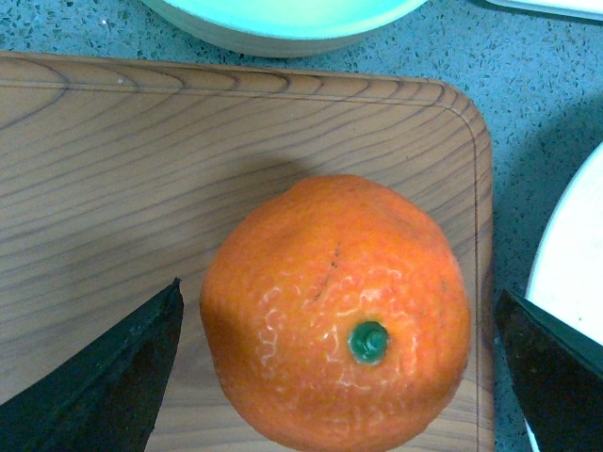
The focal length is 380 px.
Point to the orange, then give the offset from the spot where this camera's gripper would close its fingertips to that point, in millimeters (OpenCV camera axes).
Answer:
(330, 283), offset (-4, -8, -27)

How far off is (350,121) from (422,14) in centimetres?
6.8

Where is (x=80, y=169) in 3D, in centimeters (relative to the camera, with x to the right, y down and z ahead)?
(-7.6, -2.1, 12.9)

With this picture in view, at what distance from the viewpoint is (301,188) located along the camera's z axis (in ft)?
0.313

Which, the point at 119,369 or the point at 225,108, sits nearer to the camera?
the point at 119,369

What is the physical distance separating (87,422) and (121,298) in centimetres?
7.5

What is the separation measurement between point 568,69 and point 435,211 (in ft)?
0.369

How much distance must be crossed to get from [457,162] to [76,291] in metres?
0.157

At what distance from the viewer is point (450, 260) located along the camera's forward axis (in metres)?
0.087

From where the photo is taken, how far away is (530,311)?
8.8 centimetres

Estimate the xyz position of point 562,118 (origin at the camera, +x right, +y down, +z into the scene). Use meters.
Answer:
(0.132, -0.057, 0.188)

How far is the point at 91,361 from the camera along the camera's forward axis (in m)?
0.070

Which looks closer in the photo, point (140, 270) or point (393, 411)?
point (393, 411)

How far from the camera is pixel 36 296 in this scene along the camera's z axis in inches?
4.95

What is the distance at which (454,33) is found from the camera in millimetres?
174

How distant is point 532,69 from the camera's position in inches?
7.25

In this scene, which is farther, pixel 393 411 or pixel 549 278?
pixel 549 278

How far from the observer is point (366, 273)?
7.6cm
